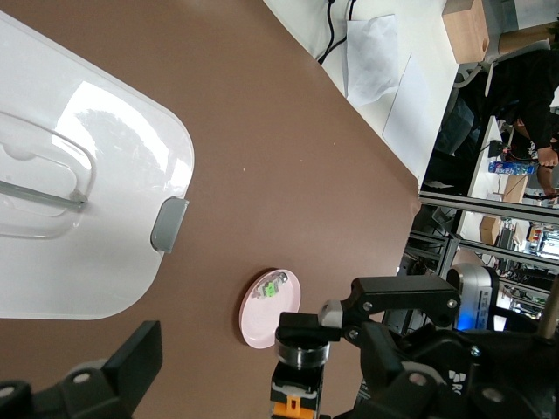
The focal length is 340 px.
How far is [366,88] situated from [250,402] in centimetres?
83.1

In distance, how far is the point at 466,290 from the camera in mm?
323

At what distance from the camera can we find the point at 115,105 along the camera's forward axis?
0.322 m

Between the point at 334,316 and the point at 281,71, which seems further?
the point at 281,71

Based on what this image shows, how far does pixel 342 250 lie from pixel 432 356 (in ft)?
2.299

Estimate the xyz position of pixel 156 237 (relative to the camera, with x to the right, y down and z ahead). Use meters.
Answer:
(-0.139, 0.027, 0.375)

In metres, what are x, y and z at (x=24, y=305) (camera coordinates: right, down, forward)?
(-0.232, 0.084, 0.302)

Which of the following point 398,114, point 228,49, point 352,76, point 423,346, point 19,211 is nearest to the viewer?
point 423,346

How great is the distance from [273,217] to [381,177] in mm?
457

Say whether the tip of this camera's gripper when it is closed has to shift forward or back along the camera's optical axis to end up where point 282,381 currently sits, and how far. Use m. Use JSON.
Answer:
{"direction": "forward", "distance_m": 0.132}

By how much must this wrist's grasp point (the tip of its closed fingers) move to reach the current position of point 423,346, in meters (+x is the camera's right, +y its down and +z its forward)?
(0.119, 0.040, 0.094)

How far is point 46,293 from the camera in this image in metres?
0.312

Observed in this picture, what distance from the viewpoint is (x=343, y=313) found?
0.301 m

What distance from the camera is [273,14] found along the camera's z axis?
0.625 metres

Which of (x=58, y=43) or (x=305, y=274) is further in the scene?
(x=305, y=274)

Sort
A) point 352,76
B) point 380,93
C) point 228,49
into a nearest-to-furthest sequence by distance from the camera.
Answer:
point 228,49
point 352,76
point 380,93

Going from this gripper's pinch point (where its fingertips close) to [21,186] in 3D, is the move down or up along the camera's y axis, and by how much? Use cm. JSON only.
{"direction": "up", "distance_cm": 8.5}

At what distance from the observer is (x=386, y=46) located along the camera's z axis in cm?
91.6

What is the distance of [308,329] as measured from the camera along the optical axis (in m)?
0.305

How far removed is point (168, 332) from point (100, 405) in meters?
0.547

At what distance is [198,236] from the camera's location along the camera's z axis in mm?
598

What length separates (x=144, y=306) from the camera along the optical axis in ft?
1.794

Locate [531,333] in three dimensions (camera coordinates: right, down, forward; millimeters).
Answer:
(190, 91, 255)

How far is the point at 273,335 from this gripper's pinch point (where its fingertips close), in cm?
65.6

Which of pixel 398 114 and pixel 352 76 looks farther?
pixel 398 114

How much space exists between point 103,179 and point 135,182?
3.2 cm

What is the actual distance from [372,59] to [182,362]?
835mm
